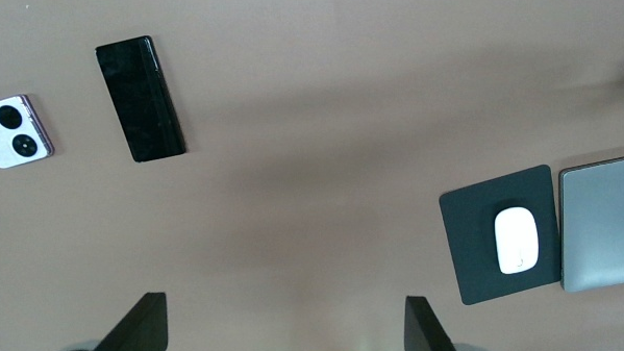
In the tool frame, the small black phone @ (129,66) is offset from the fingertips by 22.0 centimeters left, 13.9 centimeters up and 35.4 centimeters forward.
